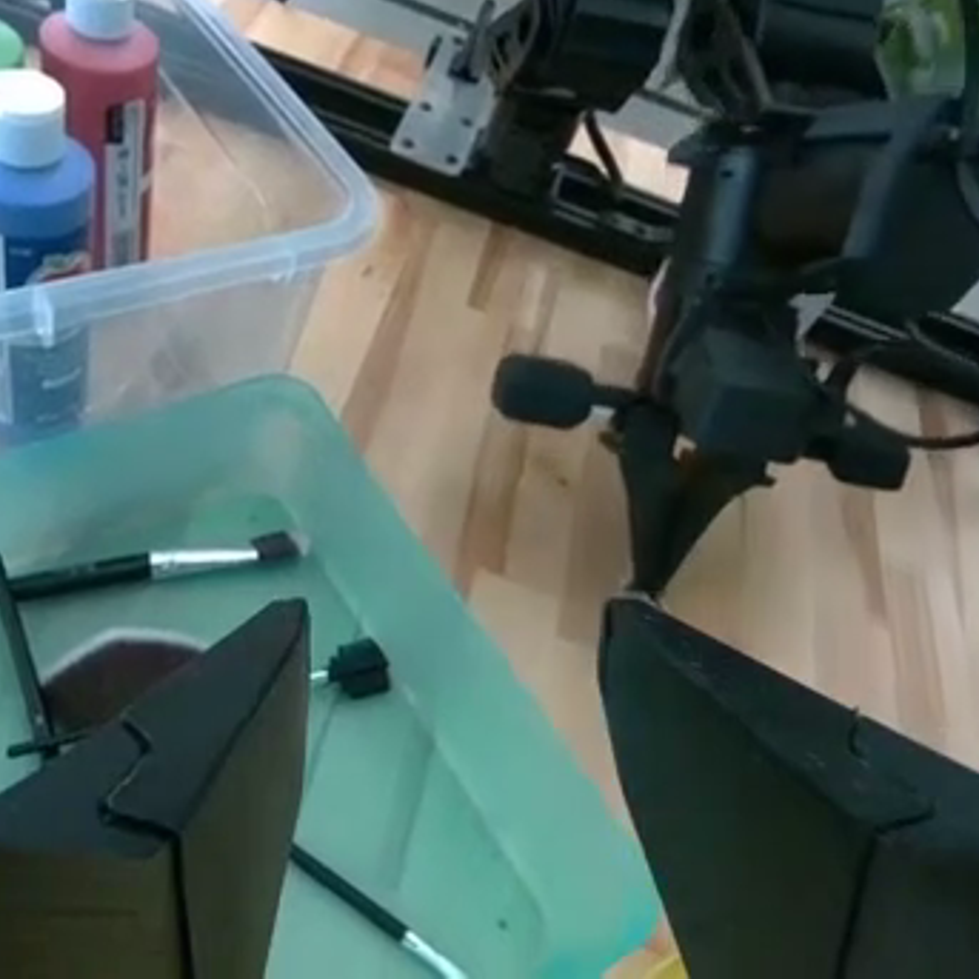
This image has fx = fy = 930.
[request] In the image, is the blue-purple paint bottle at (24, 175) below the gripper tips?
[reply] No.
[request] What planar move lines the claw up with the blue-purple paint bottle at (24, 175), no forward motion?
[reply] 0.137 m left; 0.044 m up.
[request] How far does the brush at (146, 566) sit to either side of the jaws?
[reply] 0.110 m left.
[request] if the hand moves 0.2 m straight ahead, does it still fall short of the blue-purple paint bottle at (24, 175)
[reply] Yes.
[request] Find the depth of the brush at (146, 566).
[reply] 0.395 m.
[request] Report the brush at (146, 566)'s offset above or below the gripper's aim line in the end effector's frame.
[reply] 0.117 m down.
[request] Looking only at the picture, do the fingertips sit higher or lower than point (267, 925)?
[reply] Higher.
